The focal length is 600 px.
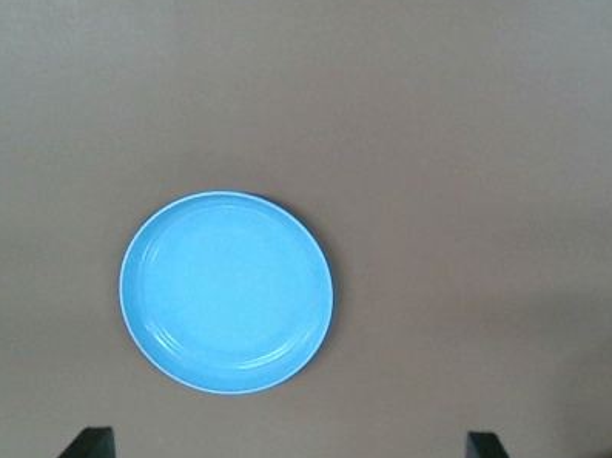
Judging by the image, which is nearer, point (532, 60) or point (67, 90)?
point (532, 60)

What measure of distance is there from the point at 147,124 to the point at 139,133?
0.037 ft

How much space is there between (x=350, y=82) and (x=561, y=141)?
0.649ft

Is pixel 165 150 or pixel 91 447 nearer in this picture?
pixel 91 447

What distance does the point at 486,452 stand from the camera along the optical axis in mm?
132

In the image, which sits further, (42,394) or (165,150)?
(42,394)

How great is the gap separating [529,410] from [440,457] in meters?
0.103

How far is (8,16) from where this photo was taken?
53.7 centimetres

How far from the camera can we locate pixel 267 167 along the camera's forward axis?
552mm

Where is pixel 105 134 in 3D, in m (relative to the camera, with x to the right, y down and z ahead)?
(-0.183, -0.086, 0.555)

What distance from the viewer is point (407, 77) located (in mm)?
524

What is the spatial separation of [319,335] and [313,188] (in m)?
0.138

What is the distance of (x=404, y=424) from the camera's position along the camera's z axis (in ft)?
1.979

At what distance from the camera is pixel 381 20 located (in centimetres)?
51.5

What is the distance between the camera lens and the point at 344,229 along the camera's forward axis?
22.04 inches

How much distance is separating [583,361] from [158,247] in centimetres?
42.9

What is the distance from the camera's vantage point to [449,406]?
59.5 centimetres

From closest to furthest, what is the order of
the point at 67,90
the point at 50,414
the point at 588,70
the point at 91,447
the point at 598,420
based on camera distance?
the point at 91,447 → the point at 588,70 → the point at 67,90 → the point at 598,420 → the point at 50,414

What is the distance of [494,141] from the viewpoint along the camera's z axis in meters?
0.531

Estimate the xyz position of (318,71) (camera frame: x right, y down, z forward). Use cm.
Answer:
(1.2, -13.9, 52.9)

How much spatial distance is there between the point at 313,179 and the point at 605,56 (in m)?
0.279

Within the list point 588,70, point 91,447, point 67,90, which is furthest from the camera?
point 67,90

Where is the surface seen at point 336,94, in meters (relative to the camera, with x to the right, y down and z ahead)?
(0.028, -0.120, 0.532)
